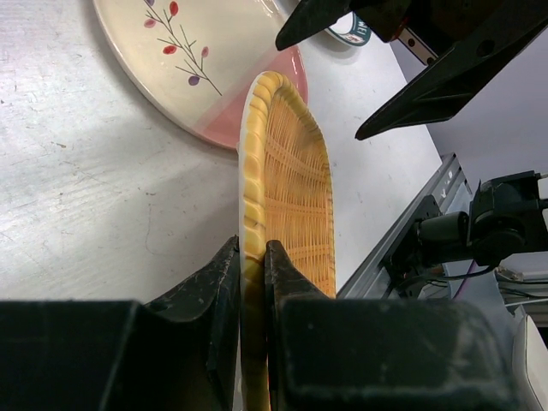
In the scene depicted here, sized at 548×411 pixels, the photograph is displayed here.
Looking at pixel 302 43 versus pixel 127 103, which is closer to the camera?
pixel 127 103

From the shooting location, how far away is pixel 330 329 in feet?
0.107

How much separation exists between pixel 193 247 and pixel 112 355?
0.201m

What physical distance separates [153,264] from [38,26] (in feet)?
0.521

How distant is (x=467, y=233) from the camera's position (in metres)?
0.399

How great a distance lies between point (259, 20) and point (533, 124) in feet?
1.709

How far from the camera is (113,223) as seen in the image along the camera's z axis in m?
0.200

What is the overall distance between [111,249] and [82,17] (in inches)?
6.09

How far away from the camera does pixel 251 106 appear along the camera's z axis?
5.50 inches

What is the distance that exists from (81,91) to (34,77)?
24 millimetres

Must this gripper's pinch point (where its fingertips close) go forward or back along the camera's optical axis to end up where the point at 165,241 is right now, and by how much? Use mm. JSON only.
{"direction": "forward", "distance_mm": 70}

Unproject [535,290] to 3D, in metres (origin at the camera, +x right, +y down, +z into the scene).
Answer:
(0.517, 0.158, 0.641)

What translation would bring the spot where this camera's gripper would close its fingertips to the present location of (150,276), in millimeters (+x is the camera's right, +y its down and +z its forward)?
(-67, 25, 58)

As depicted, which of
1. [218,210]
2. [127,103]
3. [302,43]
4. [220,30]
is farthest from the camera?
[302,43]

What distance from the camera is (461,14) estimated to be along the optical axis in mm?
208

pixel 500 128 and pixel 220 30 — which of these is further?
pixel 500 128

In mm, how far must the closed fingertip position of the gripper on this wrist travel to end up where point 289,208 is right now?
91

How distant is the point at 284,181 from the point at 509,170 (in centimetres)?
59.6

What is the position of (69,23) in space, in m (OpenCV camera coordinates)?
(-0.126, -0.118, 0.212)

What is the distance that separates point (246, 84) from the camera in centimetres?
30.0

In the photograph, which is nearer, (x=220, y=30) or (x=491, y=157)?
(x=220, y=30)

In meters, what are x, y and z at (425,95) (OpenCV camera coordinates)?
(0.095, -0.068, 0.199)

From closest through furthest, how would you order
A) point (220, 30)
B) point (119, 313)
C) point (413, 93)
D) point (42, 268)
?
point (119, 313) → point (42, 268) → point (413, 93) → point (220, 30)

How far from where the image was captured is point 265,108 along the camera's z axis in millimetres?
144

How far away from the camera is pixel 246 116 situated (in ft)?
0.450

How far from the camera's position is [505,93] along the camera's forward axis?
0.575m

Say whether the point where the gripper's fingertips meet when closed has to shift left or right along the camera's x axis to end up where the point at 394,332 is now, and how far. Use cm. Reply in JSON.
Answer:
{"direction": "right", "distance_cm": 1.8}
